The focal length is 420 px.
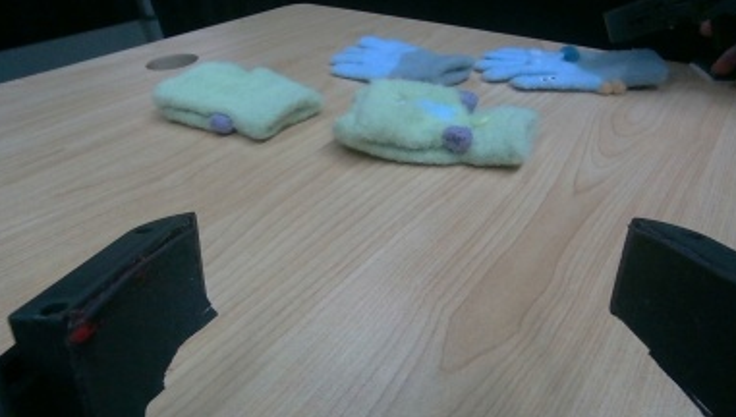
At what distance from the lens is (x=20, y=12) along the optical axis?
1398 mm

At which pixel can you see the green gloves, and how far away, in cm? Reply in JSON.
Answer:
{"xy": [240, 99], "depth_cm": 28.7}

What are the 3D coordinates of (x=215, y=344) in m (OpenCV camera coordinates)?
(-0.055, 0.049, 0.151)

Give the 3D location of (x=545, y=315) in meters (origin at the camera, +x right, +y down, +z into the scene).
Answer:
(0.067, 0.040, 0.156)

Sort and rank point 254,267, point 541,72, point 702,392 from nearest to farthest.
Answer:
1. point 702,392
2. point 254,267
3. point 541,72

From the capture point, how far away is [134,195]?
23.0 centimetres

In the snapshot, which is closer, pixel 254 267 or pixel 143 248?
pixel 143 248

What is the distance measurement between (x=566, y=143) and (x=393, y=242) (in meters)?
0.14

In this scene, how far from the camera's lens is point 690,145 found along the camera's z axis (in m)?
0.25

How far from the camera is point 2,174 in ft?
0.84

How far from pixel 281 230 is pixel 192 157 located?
100mm

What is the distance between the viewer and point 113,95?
35.4cm

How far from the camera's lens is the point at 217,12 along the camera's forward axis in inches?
57.84

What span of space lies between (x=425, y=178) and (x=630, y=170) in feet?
0.37

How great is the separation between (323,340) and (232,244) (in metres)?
0.07

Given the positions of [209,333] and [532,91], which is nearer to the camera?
[209,333]

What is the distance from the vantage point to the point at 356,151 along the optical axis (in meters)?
0.26

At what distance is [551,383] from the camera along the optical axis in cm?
13.4
